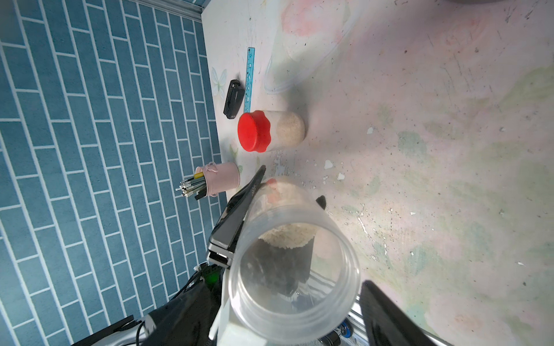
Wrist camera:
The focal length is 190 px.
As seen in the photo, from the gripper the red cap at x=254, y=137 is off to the left.
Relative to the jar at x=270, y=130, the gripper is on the right.
